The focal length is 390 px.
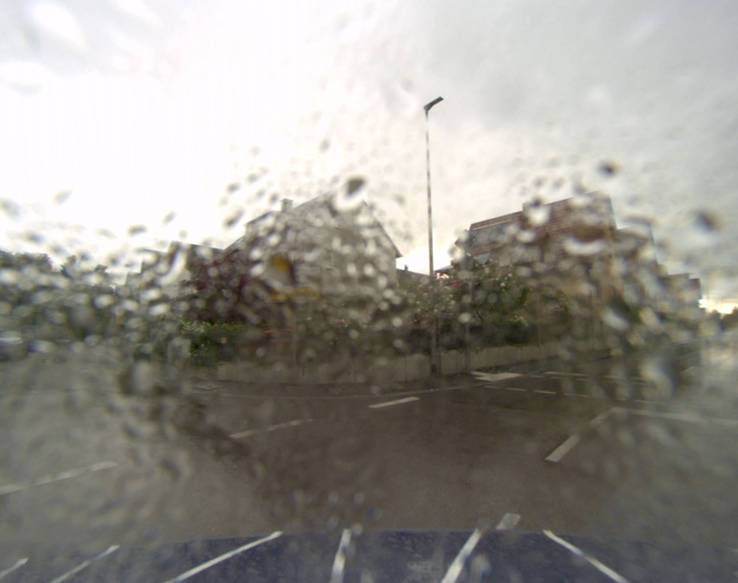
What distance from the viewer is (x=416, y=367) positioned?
36.4 ft

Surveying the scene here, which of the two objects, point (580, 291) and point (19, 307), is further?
point (19, 307)

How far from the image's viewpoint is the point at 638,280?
110 ft

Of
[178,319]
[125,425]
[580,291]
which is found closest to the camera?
[125,425]

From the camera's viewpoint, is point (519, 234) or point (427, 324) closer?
point (427, 324)

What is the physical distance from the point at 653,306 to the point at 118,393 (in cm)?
4085

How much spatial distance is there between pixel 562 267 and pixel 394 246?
11.0 meters

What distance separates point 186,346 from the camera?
1507cm

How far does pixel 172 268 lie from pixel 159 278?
13.0 ft

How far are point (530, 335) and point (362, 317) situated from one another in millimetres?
9226

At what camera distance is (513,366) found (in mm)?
15349

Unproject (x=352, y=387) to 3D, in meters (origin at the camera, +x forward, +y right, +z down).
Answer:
(10.17, -0.43, 2.56)

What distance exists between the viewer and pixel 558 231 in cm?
2704

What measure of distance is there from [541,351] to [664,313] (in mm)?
29940

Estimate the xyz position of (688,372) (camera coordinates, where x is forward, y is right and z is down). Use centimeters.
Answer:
(1408, 1122, 291)

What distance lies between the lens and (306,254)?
23311 millimetres

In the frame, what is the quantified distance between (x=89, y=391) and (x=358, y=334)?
785cm

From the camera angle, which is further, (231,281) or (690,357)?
(690,357)

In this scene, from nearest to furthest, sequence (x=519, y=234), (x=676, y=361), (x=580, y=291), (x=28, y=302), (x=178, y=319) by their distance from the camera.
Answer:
1. (x=178, y=319)
2. (x=580, y=291)
3. (x=519, y=234)
4. (x=676, y=361)
5. (x=28, y=302)

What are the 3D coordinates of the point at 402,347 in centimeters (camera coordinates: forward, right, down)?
(1103, 96, 160)

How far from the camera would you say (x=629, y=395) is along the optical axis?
1302 inches

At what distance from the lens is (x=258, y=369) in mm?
10412

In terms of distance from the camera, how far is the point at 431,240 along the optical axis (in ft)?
39.2
